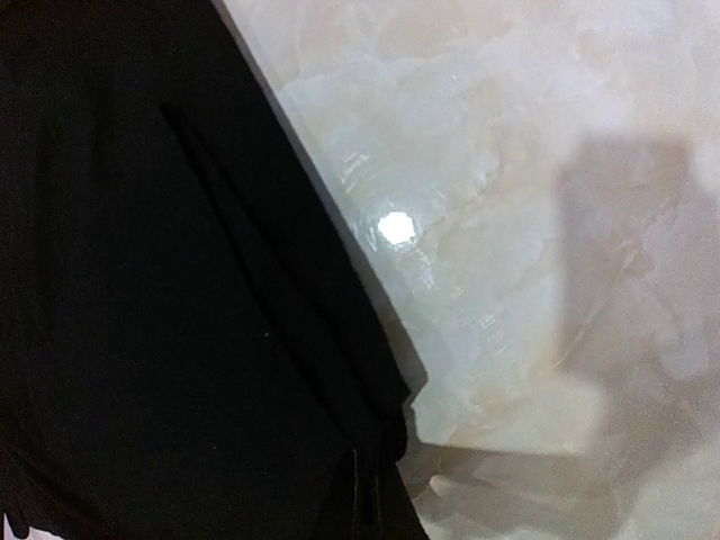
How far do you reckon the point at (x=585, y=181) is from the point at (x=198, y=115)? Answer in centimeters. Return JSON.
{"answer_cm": 11.1}

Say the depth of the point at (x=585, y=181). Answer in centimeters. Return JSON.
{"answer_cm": 7.2}

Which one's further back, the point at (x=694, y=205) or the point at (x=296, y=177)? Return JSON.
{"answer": "point at (x=296, y=177)"}

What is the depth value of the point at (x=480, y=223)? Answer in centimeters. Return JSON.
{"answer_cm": 8.2}

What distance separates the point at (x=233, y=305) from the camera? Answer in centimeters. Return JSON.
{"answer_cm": 10.8}

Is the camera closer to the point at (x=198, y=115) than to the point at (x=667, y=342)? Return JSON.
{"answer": false}

